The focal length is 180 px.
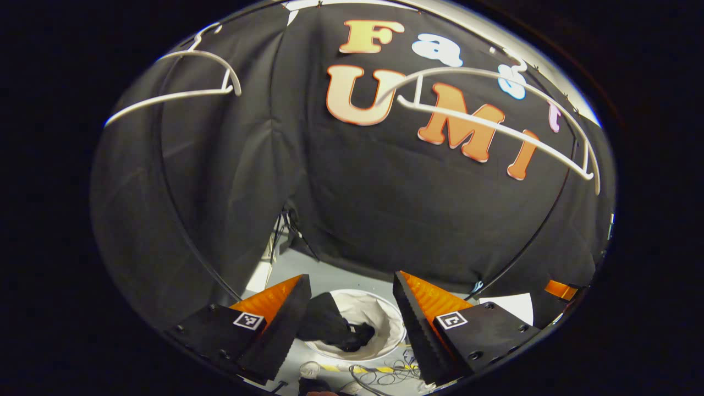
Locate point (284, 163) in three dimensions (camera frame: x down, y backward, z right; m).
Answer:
(-0.216, -0.825, -0.336)

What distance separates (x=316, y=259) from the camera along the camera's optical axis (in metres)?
1.288

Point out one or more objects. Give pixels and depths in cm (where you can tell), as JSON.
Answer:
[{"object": "floor", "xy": [324, 275], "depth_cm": 117.1}, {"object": "white laundry hamper", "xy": [385, 330]}]

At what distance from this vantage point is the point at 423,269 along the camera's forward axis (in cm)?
114.3

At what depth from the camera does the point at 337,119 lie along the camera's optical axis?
26.58 inches

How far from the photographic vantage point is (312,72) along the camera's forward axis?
22.39 inches

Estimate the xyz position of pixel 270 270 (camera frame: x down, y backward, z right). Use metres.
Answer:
(0.573, -1.078, -0.578)

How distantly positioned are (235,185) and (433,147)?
85.8 cm

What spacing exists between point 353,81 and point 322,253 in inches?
50.60

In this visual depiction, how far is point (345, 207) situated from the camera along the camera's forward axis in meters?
0.963

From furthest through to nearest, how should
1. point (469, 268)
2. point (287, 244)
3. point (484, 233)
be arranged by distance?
point (287, 244) → point (469, 268) → point (484, 233)

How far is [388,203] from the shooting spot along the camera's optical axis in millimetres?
868

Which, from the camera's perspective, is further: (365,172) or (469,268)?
(469,268)

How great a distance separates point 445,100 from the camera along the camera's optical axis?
1.600 ft

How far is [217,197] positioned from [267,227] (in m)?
0.400

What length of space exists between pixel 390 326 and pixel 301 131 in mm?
1066

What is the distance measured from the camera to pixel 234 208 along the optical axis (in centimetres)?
68.4

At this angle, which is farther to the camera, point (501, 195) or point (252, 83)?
point (501, 195)
